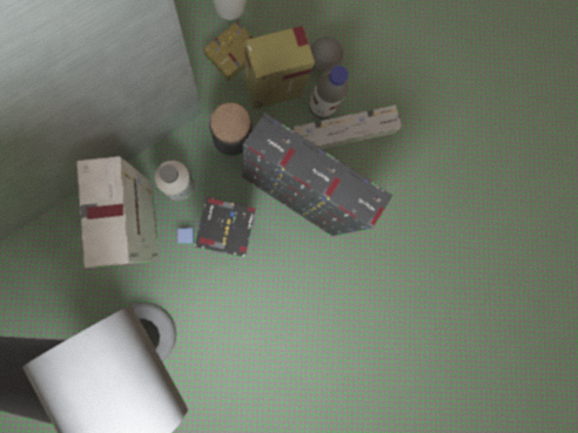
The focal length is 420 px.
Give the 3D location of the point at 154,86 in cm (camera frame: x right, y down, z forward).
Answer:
(-19.6, -19.0, 59.1)

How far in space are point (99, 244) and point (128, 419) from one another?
1.063ft

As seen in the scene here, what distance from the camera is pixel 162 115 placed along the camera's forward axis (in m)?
0.700

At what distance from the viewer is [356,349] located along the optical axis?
2.655ft

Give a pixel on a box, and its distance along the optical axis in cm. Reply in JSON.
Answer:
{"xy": [277, 66], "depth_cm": 68.1}

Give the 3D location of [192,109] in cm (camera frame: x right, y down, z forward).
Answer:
(-18.0, -19.8, 75.9)

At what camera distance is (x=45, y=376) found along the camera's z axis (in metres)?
0.287

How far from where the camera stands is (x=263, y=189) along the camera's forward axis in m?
0.794

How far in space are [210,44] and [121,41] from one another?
0.380 meters

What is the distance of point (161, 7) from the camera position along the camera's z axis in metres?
0.444

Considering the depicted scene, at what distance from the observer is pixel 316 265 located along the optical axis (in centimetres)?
81.5

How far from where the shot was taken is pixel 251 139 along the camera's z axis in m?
0.564

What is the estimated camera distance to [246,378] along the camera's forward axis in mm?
780

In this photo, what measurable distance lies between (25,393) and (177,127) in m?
0.563
